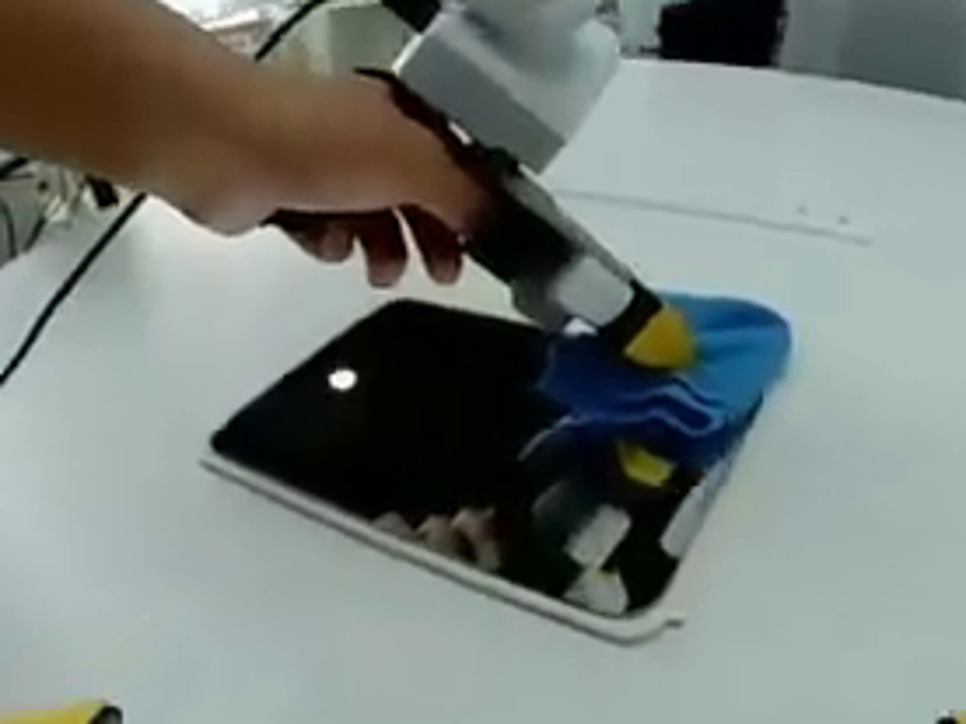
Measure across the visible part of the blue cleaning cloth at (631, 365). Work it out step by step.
Physical size ~ 9.5 cm
Edges: (555, 348), (763, 395)
Size in the image = sqrt((763 - 555)**2 + (395 - 348)**2) = 213 px
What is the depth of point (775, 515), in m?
0.270
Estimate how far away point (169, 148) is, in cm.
20.1
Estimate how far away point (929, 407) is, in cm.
31.1
